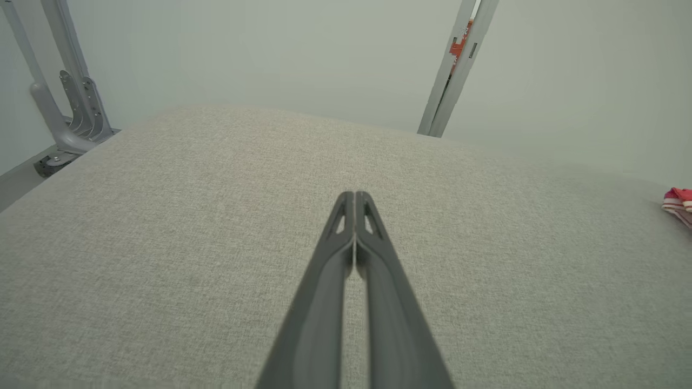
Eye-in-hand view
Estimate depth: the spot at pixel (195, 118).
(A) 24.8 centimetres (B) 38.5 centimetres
B

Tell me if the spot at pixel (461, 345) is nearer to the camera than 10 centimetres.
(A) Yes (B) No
B

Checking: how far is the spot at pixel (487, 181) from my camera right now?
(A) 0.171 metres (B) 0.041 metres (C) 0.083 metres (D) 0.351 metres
D

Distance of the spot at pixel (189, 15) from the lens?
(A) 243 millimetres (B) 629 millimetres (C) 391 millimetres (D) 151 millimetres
B

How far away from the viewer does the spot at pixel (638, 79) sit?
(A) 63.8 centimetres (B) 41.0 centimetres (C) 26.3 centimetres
A

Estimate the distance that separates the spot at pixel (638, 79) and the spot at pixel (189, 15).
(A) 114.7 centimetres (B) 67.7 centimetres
A

